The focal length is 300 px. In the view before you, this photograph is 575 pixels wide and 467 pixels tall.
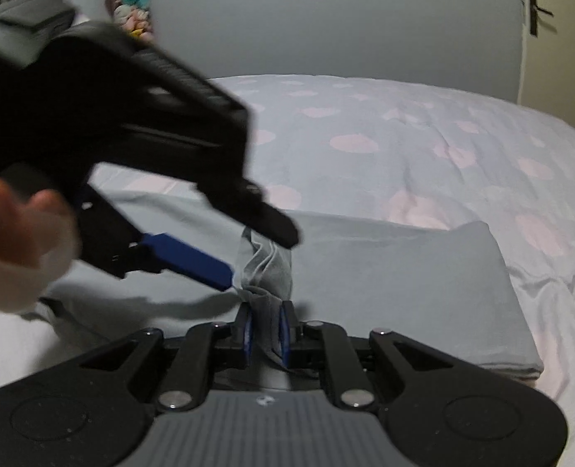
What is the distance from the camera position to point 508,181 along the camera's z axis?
1.024 feet

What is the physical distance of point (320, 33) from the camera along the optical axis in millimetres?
1424

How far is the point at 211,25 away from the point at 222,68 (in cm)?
29.4

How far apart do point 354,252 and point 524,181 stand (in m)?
0.286

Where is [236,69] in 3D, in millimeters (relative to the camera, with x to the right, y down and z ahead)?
(-290, -978, 1661)

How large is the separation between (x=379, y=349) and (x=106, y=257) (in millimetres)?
129

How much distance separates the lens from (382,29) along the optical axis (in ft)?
4.328

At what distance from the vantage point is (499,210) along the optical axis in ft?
0.859

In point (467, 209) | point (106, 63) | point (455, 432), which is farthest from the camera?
point (467, 209)

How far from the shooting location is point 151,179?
1.113 ft

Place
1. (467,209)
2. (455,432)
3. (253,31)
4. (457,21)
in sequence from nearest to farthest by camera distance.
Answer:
(455,432), (467,209), (457,21), (253,31)

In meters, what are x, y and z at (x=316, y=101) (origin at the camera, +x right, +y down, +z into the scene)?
(0.061, -0.267, 0.592)

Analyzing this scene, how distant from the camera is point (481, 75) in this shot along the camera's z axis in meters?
1.250

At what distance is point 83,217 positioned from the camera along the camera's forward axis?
124mm

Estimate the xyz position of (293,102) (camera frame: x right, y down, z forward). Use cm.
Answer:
(1.6, -26.6, 59.5)

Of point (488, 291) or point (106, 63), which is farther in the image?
point (488, 291)

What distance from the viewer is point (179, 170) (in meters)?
0.109

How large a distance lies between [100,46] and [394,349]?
0.398 ft

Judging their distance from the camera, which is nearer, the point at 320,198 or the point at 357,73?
the point at 320,198

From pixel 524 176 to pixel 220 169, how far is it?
0.408 metres

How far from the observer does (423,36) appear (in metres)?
1.263

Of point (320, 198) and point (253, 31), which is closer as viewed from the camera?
point (320, 198)
